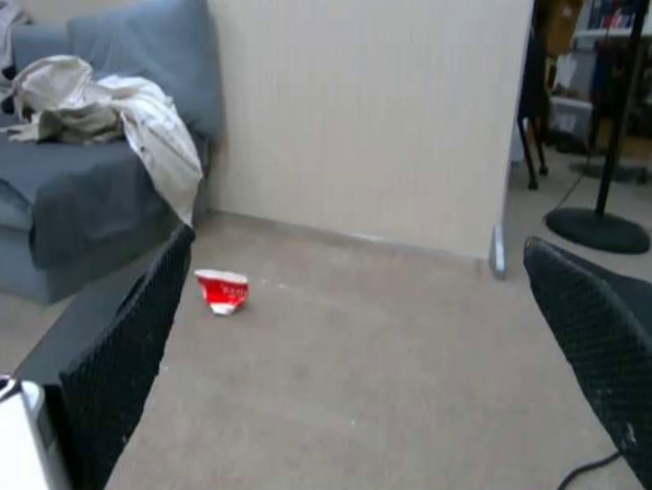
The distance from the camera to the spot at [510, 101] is 1.246 meters.
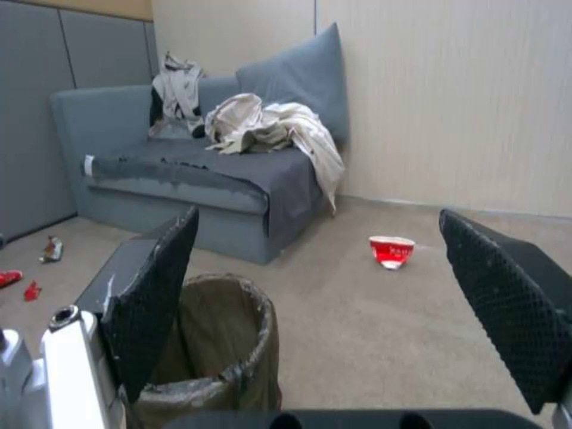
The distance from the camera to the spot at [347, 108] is 1.540 meters.
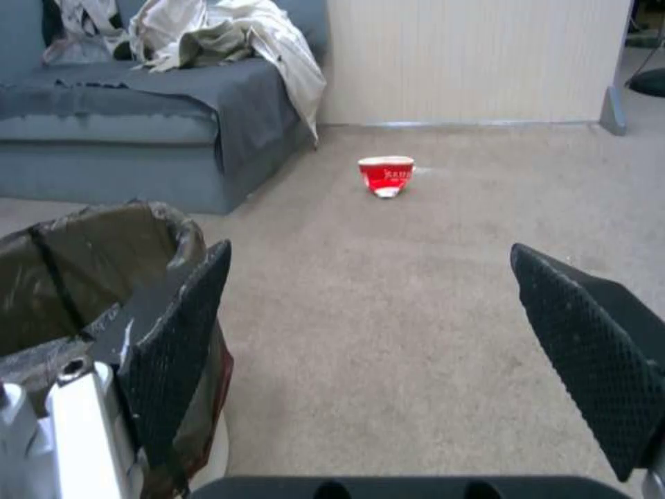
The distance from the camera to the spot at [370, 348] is 0.559 meters.
